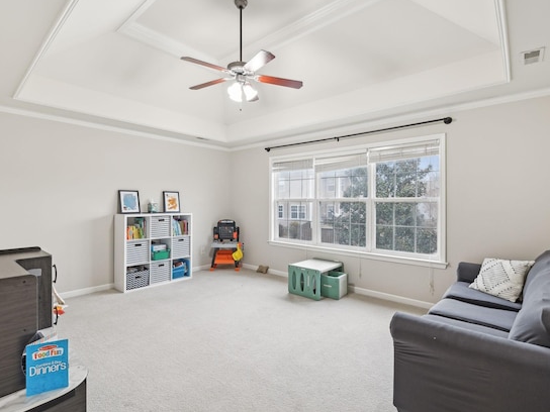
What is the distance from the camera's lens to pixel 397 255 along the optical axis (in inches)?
163

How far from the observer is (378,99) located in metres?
3.87

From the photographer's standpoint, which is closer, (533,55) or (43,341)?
(43,341)

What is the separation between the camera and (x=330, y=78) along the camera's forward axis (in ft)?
13.1

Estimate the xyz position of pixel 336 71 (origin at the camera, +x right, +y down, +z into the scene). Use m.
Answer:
(0.75, -1.65, 3.85)

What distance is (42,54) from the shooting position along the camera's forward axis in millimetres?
2452

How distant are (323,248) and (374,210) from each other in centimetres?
101

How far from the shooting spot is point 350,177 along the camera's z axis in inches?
183

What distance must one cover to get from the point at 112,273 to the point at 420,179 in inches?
178

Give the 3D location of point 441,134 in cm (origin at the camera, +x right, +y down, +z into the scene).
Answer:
(199, -85, 378)

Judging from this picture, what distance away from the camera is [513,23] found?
2018 millimetres

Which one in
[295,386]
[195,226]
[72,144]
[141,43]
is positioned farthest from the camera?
[195,226]

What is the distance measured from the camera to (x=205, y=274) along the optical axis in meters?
5.43

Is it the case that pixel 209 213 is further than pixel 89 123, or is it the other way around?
pixel 209 213

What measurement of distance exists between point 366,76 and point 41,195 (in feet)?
14.2

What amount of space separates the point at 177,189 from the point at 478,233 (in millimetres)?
4423

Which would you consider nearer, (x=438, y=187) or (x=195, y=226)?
(x=438, y=187)

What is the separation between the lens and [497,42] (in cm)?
296

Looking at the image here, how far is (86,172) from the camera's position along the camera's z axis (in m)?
4.32

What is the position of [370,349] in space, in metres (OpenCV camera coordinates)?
(0.84, 1.27, 2.75)

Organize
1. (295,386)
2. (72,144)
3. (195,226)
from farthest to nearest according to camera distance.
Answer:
(195,226) > (72,144) > (295,386)

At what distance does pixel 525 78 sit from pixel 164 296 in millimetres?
4678

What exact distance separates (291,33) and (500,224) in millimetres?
3043
